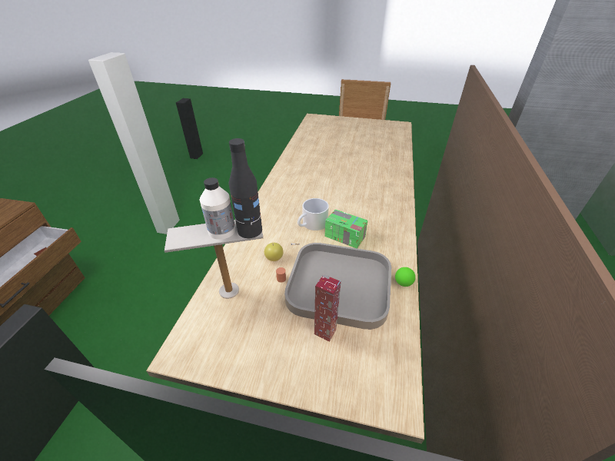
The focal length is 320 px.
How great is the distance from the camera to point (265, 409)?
5.056 ft

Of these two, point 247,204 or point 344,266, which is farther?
point 344,266

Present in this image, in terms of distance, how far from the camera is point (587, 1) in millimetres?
1171

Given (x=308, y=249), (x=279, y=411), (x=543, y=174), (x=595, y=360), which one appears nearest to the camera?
(x=595, y=360)

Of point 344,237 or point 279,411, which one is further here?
point 279,411

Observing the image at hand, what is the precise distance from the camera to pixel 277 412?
153.3 centimetres

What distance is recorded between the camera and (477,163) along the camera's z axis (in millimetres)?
1297

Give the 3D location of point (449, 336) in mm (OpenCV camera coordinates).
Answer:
(587, 437, 1333)

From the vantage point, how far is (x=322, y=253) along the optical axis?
3.416ft

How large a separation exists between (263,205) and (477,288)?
0.82 m

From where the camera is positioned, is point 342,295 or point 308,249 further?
point 308,249

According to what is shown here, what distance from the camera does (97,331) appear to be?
186.5cm

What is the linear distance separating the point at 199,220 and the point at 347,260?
1934mm

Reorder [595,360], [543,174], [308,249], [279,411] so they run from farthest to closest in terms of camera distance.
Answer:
[279,411], [308,249], [543,174], [595,360]

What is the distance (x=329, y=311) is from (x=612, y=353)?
483 mm

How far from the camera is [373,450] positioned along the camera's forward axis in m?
0.42

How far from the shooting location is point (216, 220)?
72.5 cm

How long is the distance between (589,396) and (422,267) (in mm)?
1594

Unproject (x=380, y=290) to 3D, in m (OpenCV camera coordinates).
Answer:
(0.211, 0.172, 0.928)

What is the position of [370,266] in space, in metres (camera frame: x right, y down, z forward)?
(0.196, 0.113, 0.997)

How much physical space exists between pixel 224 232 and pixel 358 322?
1.319ft

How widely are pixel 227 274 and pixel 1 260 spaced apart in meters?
1.61

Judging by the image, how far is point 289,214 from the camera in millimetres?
1205
